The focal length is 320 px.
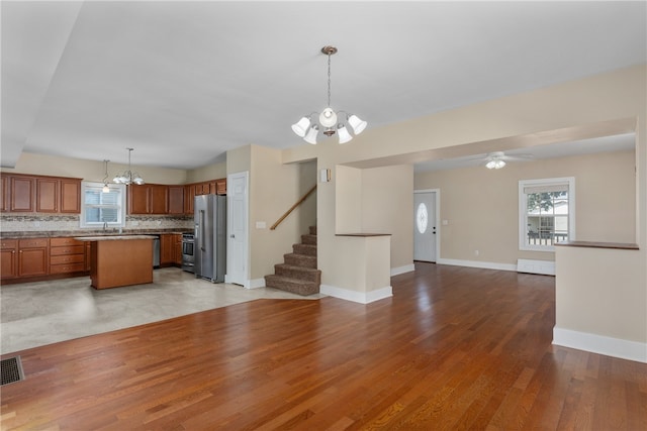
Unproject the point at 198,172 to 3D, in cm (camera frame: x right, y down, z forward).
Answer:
(-344, -120, 888)

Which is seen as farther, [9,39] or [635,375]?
[635,375]

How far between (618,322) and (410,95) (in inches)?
115

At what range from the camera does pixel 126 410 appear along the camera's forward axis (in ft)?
6.87

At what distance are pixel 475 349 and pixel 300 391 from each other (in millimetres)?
1785

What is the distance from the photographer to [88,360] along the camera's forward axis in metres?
2.81

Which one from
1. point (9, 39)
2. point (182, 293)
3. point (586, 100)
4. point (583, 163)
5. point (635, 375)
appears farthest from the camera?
point (583, 163)

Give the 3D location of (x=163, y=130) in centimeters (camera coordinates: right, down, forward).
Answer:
(-247, -131, 496)

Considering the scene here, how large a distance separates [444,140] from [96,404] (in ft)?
13.5

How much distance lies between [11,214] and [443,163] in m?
9.21

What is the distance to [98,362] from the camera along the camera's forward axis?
2.78 m

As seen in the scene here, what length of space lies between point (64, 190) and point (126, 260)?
8.38ft

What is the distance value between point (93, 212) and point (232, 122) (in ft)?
17.4

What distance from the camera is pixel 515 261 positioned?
7.42m

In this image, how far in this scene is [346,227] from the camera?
5.38 metres

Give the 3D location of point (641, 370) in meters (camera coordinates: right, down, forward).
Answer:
(2.61, 1.28, 2.64)

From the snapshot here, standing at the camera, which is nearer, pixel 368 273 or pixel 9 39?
pixel 9 39

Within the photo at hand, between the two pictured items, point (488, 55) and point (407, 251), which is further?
point (407, 251)

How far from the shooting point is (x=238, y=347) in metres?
3.12

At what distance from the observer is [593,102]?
300cm

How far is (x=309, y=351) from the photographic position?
303 cm

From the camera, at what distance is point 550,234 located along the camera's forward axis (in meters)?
7.06

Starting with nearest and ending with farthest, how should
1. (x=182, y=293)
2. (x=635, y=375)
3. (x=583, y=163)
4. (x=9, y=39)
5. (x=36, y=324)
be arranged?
(x=9, y=39), (x=635, y=375), (x=36, y=324), (x=182, y=293), (x=583, y=163)
